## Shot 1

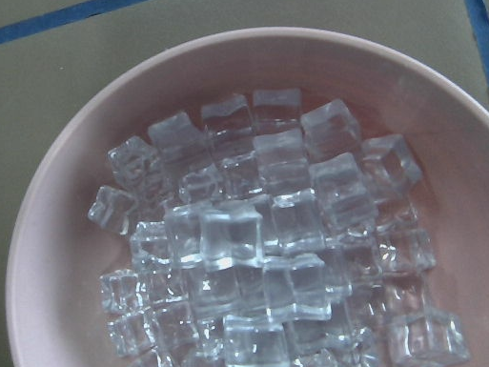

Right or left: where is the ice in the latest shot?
left
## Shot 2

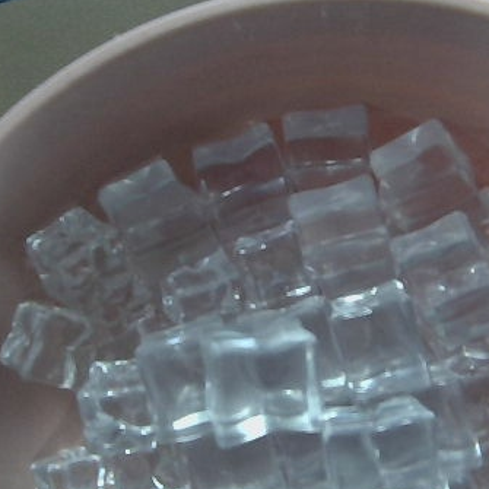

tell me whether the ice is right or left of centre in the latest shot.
right
